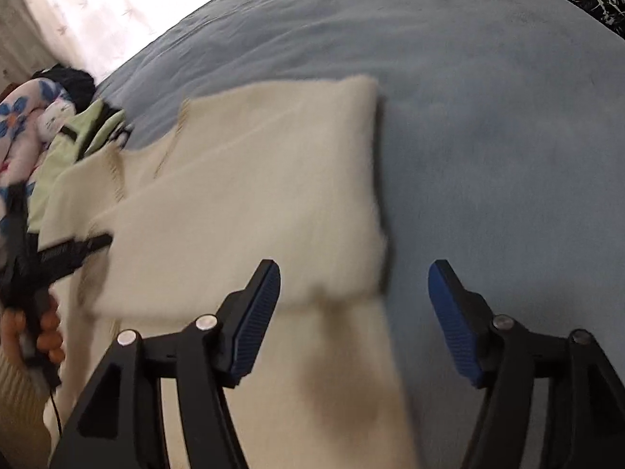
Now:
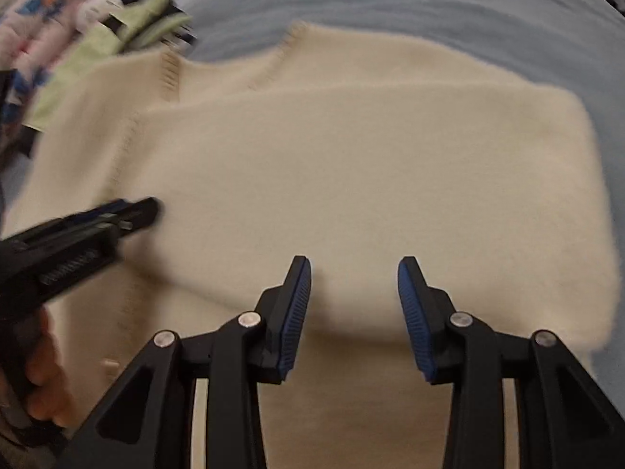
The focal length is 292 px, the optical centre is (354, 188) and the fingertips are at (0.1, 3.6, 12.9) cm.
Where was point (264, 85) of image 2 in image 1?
[169, 157]
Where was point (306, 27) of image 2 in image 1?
[190, 102]
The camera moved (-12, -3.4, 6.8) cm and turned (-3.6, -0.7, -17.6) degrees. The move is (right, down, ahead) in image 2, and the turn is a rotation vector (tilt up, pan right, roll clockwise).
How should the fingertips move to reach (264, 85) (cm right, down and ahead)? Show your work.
Same point in image 1: (169, 157)
Lens distortion: too large to triangulate
Depth ≈ 23.0 cm
Right of the camera ≈ -7.7 cm
Down from the camera ≈ -8.8 cm
Offset = (right, down, depth) − fingertips = (-7.7, -8.8, 23.0) − (0.1, 3.6, 12.9) = (-7.8, -12.4, 10.1) cm
Between the fingers? no
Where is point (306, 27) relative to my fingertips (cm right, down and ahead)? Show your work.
Same point in image 1: (190, 102)
Lens distortion: too large to triangulate
Depth ≈ 25.8 cm
Right of the camera ≈ -4.8 cm
Down from the camera ≈ -16.1 cm
Offset = (right, down, depth) − fingertips = (-4.8, -16.1, 25.8) − (0.1, 3.6, 12.9) = (-4.9, -19.7, 12.9) cm
Between the fingers? no
